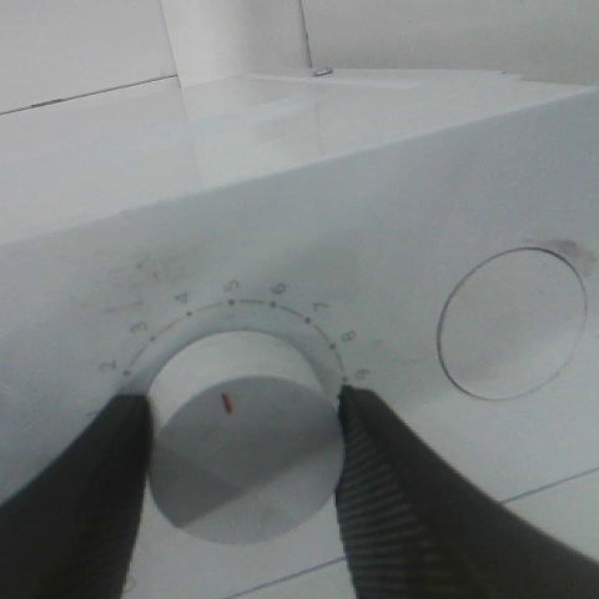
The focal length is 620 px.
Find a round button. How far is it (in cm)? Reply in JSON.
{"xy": [513, 322], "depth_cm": 13.2}
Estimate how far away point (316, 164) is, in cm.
11.5
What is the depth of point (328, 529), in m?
0.14
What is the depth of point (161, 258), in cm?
11.4
